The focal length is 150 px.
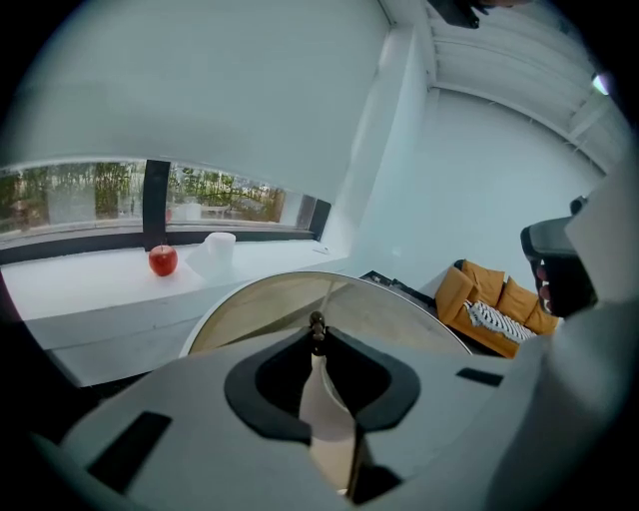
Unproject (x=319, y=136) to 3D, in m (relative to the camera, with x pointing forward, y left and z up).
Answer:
(0.609, 0.001, 0.561)

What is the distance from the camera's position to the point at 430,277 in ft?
4.96

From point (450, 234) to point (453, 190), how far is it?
49.2 centimetres

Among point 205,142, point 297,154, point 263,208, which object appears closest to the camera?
point 205,142

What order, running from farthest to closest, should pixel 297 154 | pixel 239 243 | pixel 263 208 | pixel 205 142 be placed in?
pixel 263 208 > pixel 239 243 > pixel 297 154 > pixel 205 142

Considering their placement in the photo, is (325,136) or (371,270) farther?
(371,270)

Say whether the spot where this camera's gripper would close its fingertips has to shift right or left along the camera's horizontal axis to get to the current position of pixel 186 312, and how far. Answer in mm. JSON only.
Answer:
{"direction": "left", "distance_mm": 331}

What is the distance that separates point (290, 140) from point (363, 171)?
503mm

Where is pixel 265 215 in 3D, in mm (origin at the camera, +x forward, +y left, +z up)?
(901, 339, 248)

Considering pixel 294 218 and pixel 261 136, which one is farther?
pixel 294 218

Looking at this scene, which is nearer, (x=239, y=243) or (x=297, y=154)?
(x=297, y=154)

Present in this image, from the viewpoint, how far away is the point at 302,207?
1.09m

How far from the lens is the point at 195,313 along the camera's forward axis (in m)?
0.30

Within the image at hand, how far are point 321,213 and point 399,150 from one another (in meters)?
0.79

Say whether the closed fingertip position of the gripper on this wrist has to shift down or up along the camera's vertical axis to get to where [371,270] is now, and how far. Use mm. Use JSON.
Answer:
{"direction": "down", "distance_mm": 150}

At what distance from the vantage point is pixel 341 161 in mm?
812

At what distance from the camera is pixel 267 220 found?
36.37 inches

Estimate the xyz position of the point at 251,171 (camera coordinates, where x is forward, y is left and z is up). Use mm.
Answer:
(468, 240, 295)

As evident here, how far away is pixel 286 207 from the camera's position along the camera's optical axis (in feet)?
3.30

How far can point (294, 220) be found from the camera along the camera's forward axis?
1.09 meters

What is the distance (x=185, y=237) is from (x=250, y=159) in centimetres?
37.5

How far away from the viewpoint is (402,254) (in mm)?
1661

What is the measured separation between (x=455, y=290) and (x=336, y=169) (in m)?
1.26

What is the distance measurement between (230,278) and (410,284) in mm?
1873

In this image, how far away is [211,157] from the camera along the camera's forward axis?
0.35m

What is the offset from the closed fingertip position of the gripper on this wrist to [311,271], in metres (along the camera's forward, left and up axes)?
(0.335, 0.033, 0.002)

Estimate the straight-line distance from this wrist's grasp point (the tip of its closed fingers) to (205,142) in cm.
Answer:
54.7
